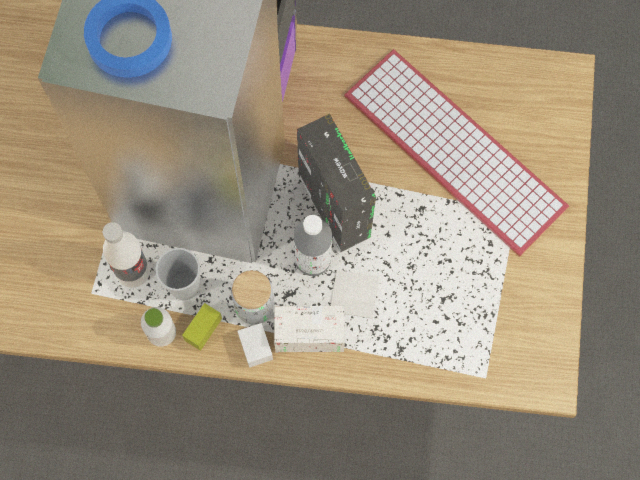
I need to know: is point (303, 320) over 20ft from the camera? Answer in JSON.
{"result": false}

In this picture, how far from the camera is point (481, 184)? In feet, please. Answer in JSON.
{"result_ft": 7.3}

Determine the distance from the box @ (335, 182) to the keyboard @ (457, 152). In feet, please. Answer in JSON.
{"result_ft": 1.1}

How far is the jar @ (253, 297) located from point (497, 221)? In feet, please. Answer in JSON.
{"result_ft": 1.5}

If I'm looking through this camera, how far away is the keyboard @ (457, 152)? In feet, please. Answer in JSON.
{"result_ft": 7.4}

